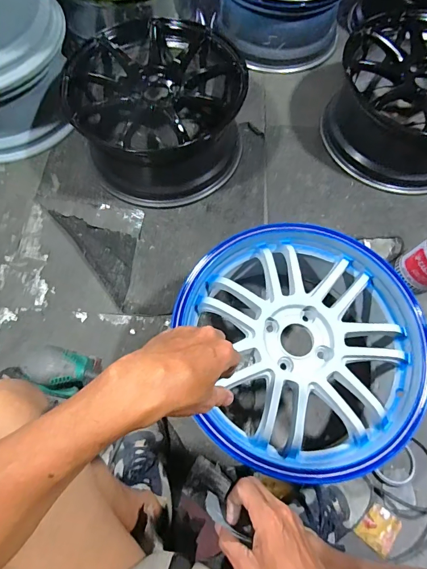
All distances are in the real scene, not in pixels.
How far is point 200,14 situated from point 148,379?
4.369ft

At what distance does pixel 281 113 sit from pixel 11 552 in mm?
1118

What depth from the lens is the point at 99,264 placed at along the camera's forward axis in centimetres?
86.3

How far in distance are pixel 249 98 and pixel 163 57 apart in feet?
0.94

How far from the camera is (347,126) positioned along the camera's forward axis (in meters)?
0.92

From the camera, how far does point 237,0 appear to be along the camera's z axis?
1.03 meters

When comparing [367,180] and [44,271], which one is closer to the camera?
[44,271]

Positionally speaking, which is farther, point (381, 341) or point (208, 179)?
point (208, 179)

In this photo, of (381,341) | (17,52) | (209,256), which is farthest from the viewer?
(17,52)

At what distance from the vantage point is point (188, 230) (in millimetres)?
905

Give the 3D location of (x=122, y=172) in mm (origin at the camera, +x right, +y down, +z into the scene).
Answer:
(-233, -287, 926)

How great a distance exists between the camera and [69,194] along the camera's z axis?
0.95 metres

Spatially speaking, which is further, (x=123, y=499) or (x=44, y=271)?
(x=44, y=271)

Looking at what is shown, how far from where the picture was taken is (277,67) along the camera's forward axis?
3.666 ft

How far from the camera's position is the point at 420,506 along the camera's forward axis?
0.67 m

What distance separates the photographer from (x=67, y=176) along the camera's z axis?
97.7 cm

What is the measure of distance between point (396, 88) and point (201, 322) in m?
0.73

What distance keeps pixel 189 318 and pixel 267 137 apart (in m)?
0.65

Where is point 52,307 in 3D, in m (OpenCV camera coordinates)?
(-0.372, 0.053, 0.831)

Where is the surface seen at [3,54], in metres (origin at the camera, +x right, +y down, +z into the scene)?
(-0.489, -0.534, 0.837)

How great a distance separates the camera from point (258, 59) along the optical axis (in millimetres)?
1093

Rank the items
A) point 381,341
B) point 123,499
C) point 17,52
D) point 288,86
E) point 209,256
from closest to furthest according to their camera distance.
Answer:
1. point 123,499
2. point 209,256
3. point 381,341
4. point 17,52
5. point 288,86

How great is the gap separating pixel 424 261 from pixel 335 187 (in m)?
0.31
